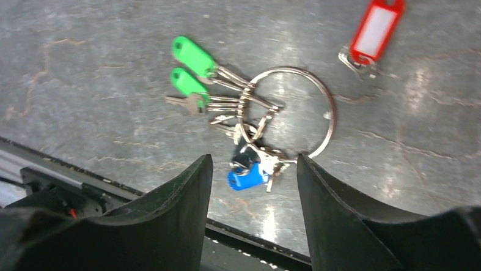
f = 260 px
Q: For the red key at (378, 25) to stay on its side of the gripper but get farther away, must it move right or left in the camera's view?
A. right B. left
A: A
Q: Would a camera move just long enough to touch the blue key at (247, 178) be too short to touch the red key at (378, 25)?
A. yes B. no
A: B
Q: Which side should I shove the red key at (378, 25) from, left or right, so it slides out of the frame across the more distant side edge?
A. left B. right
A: B
